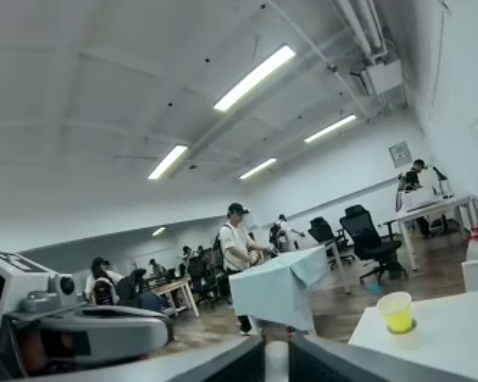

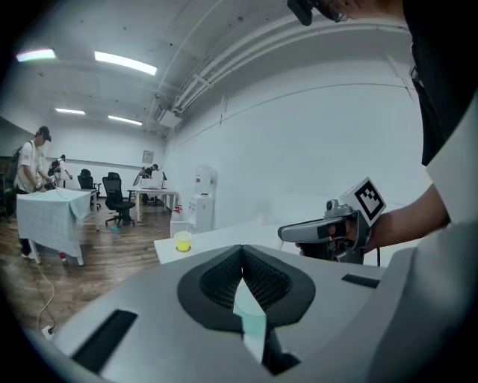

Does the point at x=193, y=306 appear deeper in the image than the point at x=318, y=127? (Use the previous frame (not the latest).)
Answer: No.
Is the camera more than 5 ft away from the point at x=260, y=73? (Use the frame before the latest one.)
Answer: Yes.
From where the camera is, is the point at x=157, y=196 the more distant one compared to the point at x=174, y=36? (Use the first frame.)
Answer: Yes.
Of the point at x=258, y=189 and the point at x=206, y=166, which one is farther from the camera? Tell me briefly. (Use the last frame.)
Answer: Looks like the point at x=206, y=166.
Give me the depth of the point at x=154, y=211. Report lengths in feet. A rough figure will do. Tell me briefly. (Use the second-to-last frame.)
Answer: About 16 ft.
